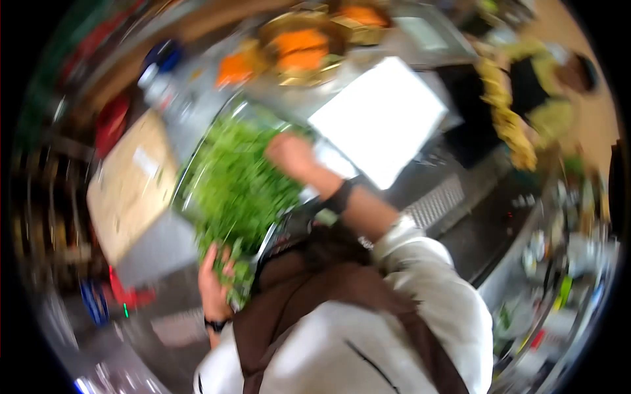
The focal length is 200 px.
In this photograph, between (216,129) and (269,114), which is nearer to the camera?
(216,129)

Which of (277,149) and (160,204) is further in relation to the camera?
(160,204)

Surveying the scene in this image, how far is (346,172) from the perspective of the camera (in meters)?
0.53

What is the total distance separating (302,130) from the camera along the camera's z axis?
521 millimetres

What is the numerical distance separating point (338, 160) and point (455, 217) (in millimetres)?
1568

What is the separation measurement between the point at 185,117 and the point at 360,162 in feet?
1.77

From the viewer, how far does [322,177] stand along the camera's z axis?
37.4cm

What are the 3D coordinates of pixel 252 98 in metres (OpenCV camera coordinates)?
(-0.190, -0.267, 0.524)

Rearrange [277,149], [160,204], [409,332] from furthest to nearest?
[160,204] > [277,149] > [409,332]

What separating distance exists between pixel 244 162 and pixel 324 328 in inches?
15.30

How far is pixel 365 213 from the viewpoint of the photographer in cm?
33.7

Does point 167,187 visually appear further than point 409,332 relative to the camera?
Yes

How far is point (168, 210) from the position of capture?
0.45m

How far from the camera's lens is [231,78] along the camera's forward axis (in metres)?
0.52

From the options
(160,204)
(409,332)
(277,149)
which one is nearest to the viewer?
(409,332)

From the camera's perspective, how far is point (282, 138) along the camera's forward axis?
0.39m

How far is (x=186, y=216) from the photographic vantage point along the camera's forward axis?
0.47m

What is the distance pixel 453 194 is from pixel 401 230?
5.380 ft

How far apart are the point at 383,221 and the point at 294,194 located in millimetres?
217

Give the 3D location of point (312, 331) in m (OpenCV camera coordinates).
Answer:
(-0.005, 0.143, 0.170)

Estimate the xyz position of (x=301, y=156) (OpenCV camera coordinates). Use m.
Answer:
(-0.030, -0.065, 0.376)

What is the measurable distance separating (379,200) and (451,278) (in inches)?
7.80

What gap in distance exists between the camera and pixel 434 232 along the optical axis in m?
1.45
